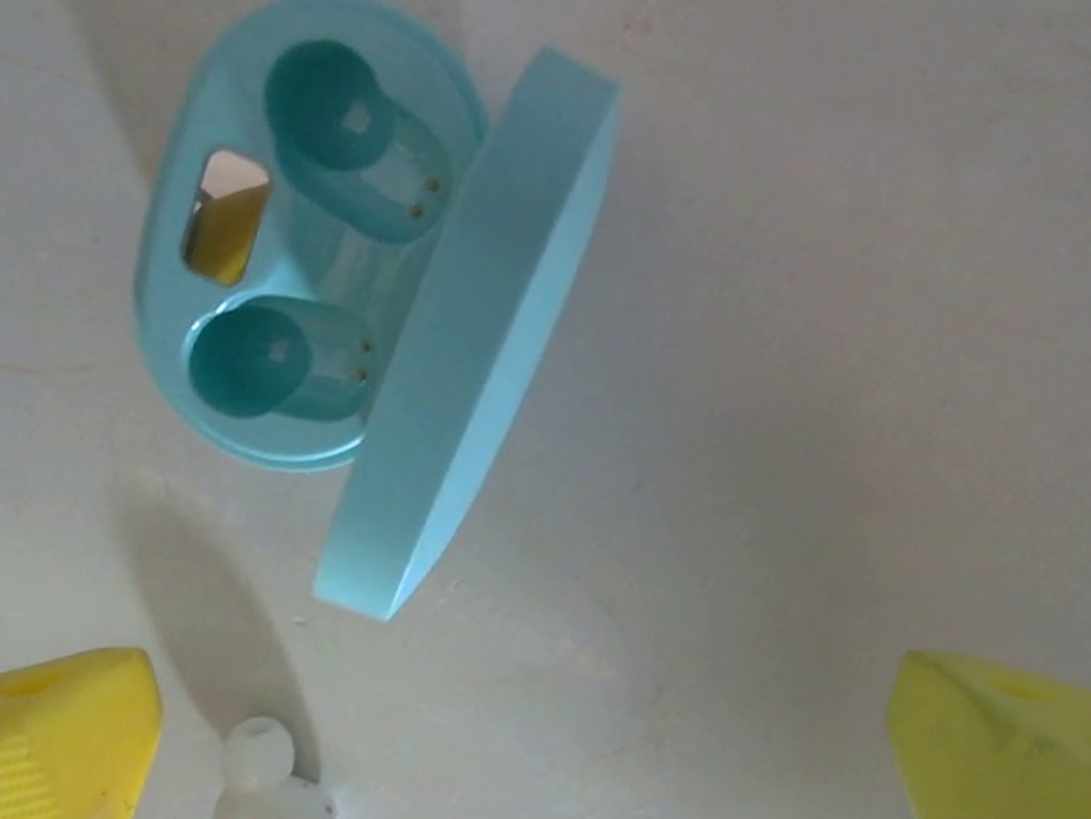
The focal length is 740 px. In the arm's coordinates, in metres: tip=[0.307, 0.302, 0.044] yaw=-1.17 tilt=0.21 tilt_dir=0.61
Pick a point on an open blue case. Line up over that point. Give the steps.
Open blue case: pixel (320, 256)
Going straight down, the gripper lands at: (529, 585)
Error right in the image: about -0.024 m
Error up in the image: about 0.053 m
Image right, in the arm's axes = (cos(yaw), sin(yaw)) = (cos(-1.17), sin(-1.17)) = (0.390, -0.921)
Image up, in the arm's axes = (-sin(yaw), cos(yaw)) = (0.921, 0.390)
Move = error right * image right + error up * image up = -0.024 * (0.390, -0.921) + 0.053 * (0.921, 0.390) = (0.039, 0.043) m
New position = tip + move = (0.307, 0.302) + (0.039, 0.043) = (0.346, 0.345) m
Length of the move = sqrt(0.039^2 + 0.043^2) = 0.058 m
Lined up before moving (within 0.02 m)? 0.058 >= 0.02, so no
